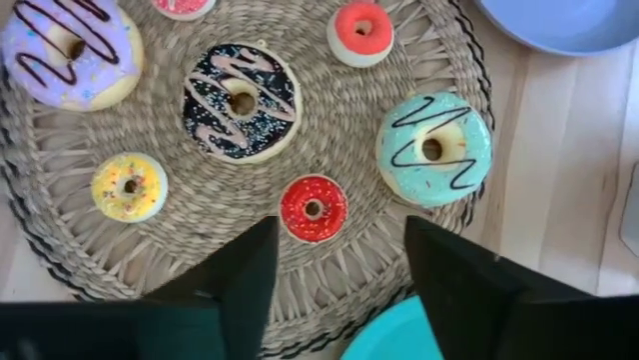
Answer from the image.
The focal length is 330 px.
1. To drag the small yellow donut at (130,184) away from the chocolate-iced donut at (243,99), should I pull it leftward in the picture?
yes
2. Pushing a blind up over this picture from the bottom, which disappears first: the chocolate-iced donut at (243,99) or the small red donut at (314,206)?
the small red donut
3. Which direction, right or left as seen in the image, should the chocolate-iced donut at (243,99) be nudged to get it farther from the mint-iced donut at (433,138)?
left
